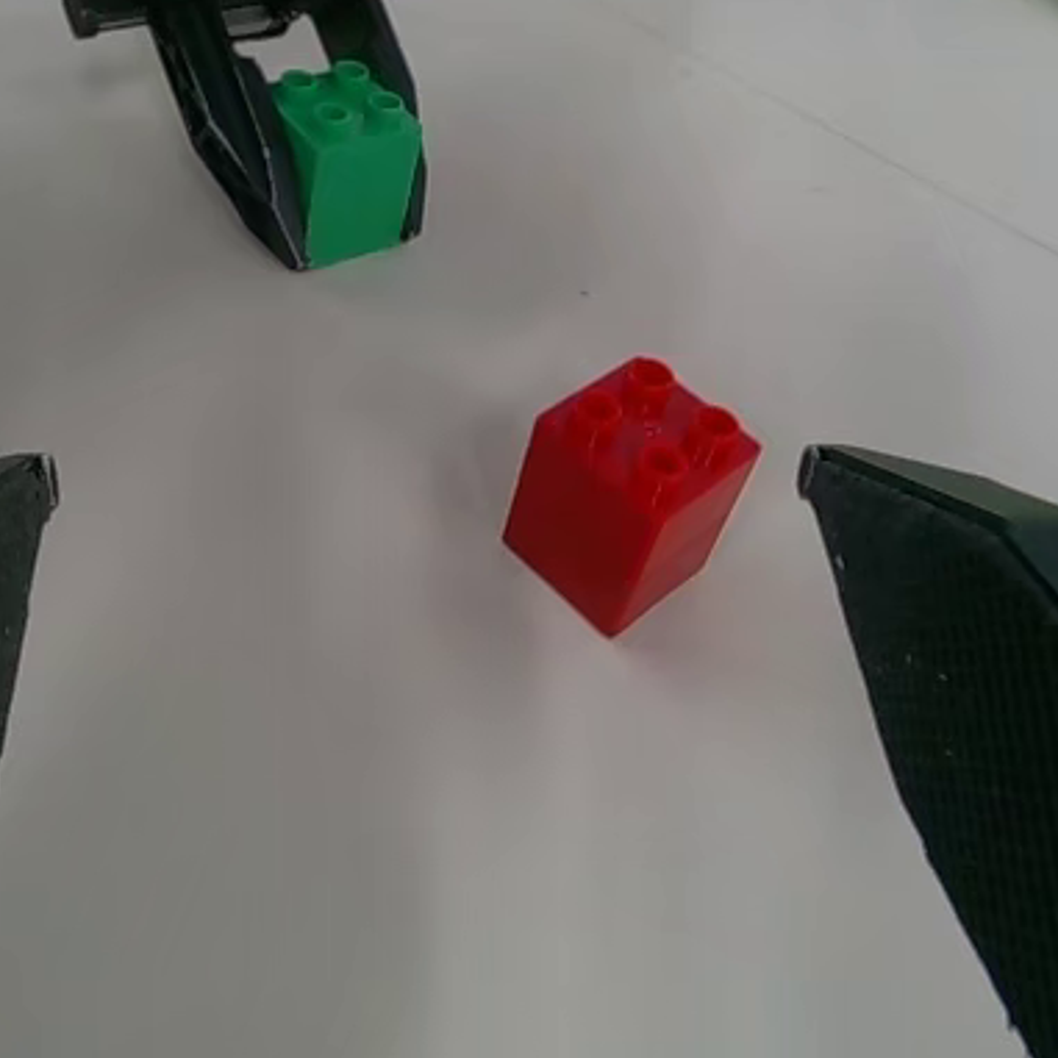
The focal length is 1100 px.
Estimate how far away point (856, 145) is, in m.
0.368
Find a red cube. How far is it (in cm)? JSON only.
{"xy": [631, 484], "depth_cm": 19.8}
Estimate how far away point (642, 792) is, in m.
0.192
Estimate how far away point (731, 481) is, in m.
0.204
